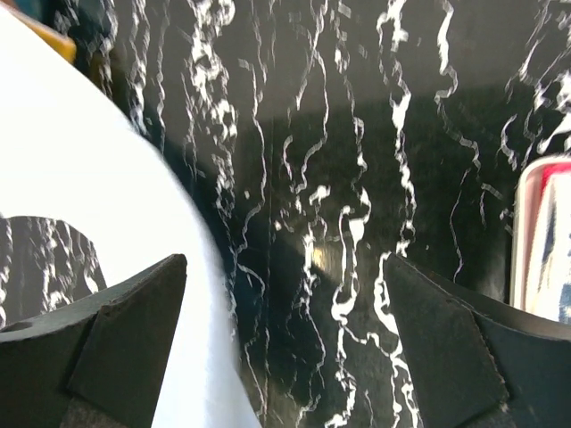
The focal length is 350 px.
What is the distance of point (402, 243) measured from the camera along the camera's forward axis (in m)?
0.300

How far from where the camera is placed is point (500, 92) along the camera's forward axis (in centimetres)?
27.4

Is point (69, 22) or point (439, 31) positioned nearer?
point (439, 31)

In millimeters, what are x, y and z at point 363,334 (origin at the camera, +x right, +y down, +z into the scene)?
(66, 105, 311)

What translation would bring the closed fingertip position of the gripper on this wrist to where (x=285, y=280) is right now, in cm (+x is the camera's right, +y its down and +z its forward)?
(-0.1, 4.2, 19.7)

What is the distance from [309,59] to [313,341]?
0.902ft

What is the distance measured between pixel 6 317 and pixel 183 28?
1.701 feet

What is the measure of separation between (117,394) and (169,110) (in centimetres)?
38.8

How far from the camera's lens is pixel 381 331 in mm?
305

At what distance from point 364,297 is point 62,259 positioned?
1.420 ft

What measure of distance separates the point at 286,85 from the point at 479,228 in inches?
8.85

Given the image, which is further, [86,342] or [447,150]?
[447,150]

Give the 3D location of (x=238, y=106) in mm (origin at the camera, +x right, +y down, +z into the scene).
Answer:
(-55, -121, 379)

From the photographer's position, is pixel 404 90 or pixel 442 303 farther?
pixel 404 90

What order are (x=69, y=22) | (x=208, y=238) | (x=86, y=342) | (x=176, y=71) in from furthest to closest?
(x=69, y=22)
(x=176, y=71)
(x=208, y=238)
(x=86, y=342)

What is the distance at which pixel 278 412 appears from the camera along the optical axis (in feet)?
1.124

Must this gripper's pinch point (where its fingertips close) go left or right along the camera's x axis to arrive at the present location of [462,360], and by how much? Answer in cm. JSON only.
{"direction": "right", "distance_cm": 4.5}

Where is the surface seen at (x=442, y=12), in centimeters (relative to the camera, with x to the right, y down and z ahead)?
(13.1, -17.5, 29.5)

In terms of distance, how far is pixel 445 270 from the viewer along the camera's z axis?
285 mm

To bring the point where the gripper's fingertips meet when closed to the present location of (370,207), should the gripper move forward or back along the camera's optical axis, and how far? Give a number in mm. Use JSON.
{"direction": "forward", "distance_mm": 164}

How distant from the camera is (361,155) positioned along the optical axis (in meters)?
0.319

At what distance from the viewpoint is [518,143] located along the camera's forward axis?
0.267m

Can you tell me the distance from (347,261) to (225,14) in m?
0.306

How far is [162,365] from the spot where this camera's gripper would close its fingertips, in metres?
0.060

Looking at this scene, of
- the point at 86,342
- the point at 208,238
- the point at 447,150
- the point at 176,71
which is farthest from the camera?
the point at 176,71

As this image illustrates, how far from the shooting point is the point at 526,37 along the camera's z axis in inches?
10.56

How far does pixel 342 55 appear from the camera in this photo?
13.03 inches
